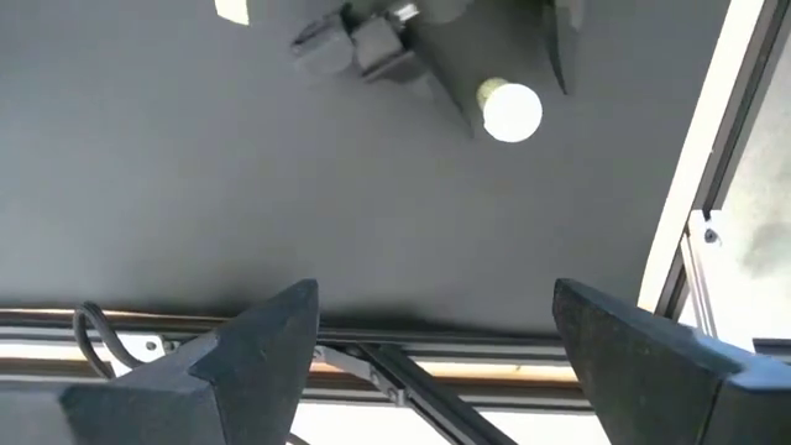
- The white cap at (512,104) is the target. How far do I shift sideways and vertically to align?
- 0.043 m right and 0.045 m up
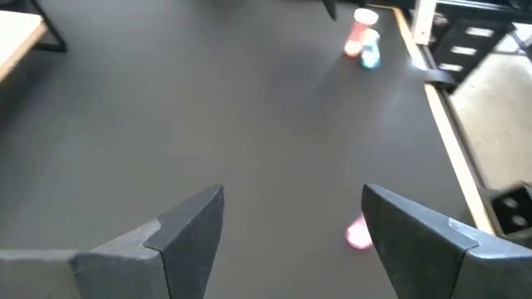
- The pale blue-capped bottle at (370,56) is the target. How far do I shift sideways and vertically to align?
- 0.138 m right and 0.052 m up
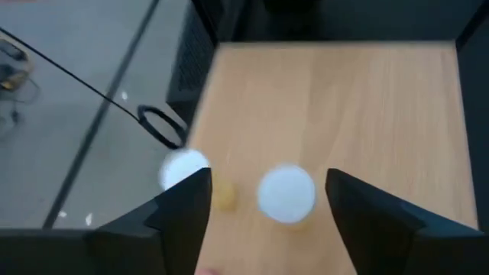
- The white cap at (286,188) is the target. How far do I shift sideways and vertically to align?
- 0.008 m right and 0.003 m down
